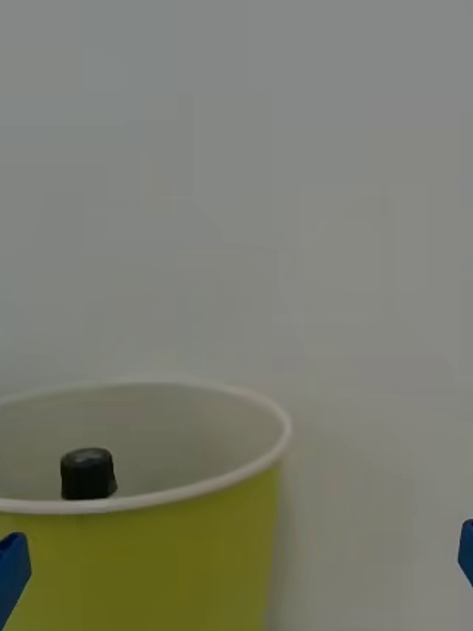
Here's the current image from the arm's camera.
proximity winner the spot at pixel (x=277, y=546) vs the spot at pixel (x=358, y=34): spot at pixel (x=358, y=34)
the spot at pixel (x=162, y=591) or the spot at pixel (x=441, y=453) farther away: spot at pixel (x=441, y=453)
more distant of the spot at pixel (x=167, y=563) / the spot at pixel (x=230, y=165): spot at pixel (x=230, y=165)
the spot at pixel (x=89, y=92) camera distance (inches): 15.5
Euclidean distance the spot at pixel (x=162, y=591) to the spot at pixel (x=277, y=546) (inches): 8.2
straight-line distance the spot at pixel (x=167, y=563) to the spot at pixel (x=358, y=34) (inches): 12.8
